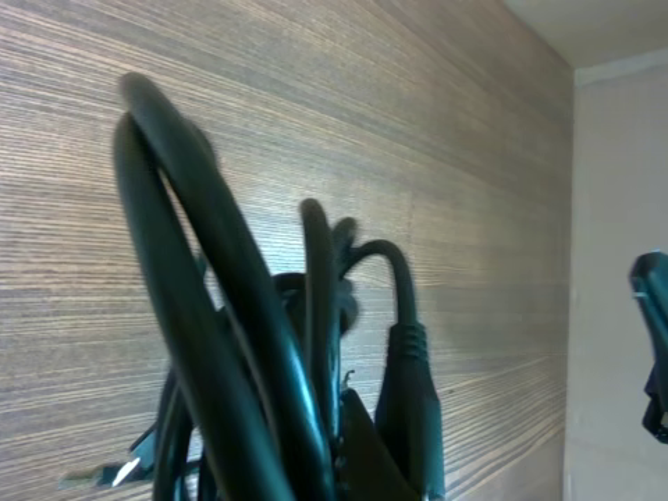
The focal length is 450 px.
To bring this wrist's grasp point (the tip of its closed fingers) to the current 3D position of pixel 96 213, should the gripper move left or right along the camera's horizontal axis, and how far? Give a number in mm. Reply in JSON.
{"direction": "left", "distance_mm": 140}

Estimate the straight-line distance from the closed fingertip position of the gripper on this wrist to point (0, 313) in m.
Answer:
0.224

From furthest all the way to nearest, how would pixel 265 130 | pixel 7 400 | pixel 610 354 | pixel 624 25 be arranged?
pixel 610 354 → pixel 624 25 → pixel 265 130 → pixel 7 400

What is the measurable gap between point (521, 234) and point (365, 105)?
1.168ft

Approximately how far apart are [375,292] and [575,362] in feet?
1.802

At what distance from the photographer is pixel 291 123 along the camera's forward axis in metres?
0.370

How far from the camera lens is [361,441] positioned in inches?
2.73

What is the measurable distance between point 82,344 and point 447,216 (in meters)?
0.398

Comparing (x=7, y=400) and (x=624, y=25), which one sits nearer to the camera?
(x=7, y=400)

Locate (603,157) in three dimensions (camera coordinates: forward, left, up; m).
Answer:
(0.781, -0.465, 0.160)

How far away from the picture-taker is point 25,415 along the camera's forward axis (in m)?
0.243

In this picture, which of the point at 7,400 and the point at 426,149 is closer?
the point at 7,400

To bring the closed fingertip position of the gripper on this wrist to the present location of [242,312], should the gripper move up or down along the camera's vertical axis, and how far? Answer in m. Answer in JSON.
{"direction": "up", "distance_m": 0.026}

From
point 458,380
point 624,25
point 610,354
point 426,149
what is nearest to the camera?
point 426,149

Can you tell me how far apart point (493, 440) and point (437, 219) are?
323 mm

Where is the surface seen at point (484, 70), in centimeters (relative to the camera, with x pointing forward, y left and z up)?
(58.6, -19.6, 23.4)

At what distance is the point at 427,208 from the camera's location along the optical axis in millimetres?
501

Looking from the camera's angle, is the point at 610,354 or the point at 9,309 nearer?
the point at 9,309

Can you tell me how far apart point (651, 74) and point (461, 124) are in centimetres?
42.8

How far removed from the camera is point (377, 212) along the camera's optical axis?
443 millimetres

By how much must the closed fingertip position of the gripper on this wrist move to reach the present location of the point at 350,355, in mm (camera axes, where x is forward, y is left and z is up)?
(323, -17, -63)

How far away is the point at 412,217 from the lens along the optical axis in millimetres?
483

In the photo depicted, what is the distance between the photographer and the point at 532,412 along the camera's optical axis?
698 millimetres

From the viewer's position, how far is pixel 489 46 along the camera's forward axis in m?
0.594

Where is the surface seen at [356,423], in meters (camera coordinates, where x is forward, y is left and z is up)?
(0.075, -0.004, -0.029)

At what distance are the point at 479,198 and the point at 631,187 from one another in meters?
0.354

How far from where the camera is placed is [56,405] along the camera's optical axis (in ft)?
0.829
